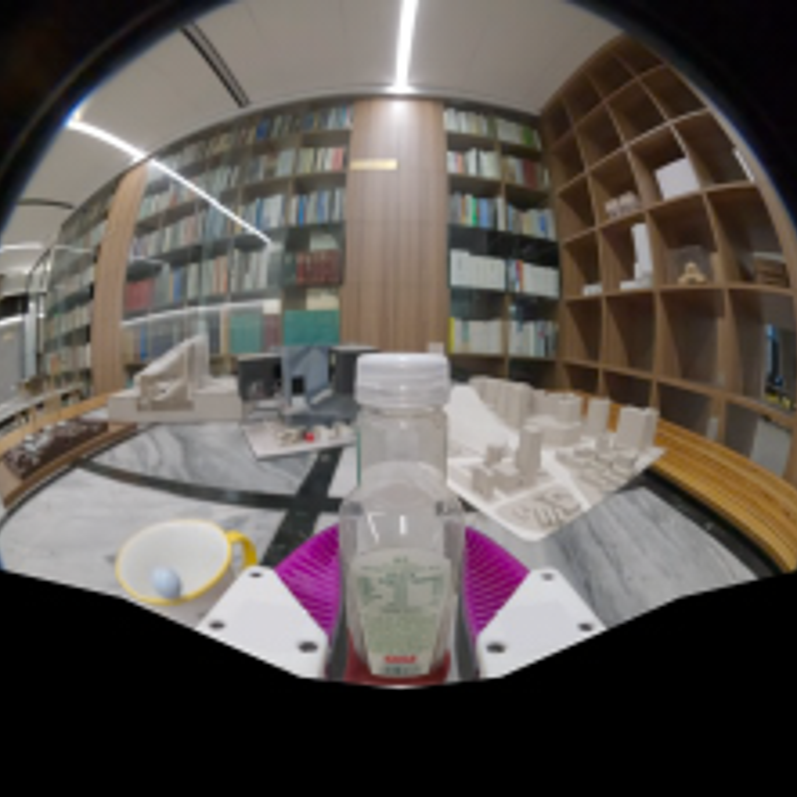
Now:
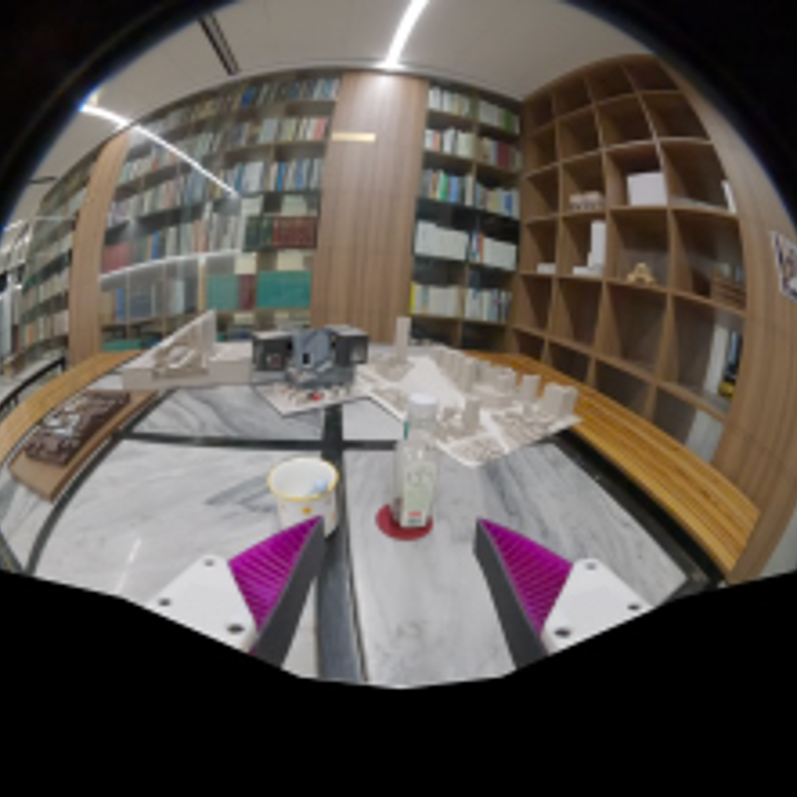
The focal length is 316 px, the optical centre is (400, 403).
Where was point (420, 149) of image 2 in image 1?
[443, 173]
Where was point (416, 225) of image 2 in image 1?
[449, 254]
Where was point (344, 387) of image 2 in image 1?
[350, 425]
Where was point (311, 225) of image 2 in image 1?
[337, 259]
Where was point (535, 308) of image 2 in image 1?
[584, 337]
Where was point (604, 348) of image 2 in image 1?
[663, 368]
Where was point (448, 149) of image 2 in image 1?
[473, 171]
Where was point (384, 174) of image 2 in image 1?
[409, 202]
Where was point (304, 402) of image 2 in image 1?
[293, 443]
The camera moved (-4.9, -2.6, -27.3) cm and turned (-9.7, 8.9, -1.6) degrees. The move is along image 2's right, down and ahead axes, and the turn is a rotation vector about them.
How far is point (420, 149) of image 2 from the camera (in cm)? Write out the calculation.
Match in image 1: (443, 173)
Lens distortion: too large to triangulate
Estimated depth ≈ 194.8 cm
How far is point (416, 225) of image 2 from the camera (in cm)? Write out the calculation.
Match in image 1: (449, 254)
Lens distortion: too large to triangulate
Estimated depth ≈ 223.5 cm
